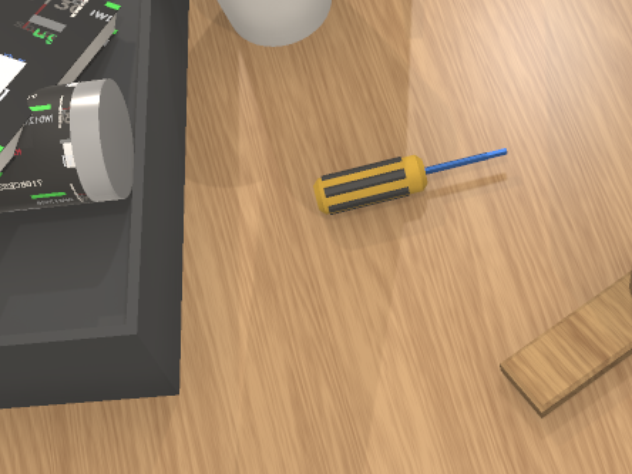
Where along the depth axis is the screwdriver seen at x=382, y=181, counting from the camera?
[A] 61.5 centimeters
[B] 101.8 centimeters
A
Where along the depth axis is the point at x=543, y=264, counting from the camera?
[A] 60.1 centimeters
[B] 34.9 centimeters
[C] 20.3 centimeters
[D] 11.8 centimeters
A
Checking: how far is the point at x=515, y=281 from my camera right now?
[A] 551.6 centimeters
[B] 263.2 centimeters
[C] 59.9 centimeters
[D] 125.6 centimeters
C
How far is it from the screwdriver seen at x=382, y=181 over to the point at x=24, y=32?
[A] 21.4 centimeters
[B] 9.8 centimeters
[C] 4.5 centimeters
A
i need the depth for the point at x=91, y=319
[A] 284.3 centimeters
[B] 608.1 centimeters
[C] 62.2 centimeters
[D] 132.9 centimeters
C
Does the point at x=73, y=73 fall at a range of less than 200 centimeters from the camera?
[A] No
[B] Yes
B
